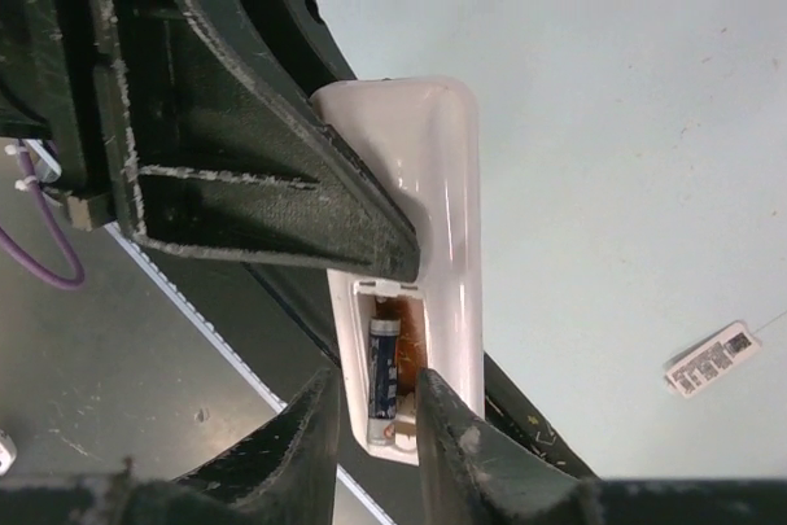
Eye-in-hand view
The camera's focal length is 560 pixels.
Give the depth of the tiny dark cylindrical battery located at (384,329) relative to the camera. Report lengths in centimeters. Digits only.
17.9

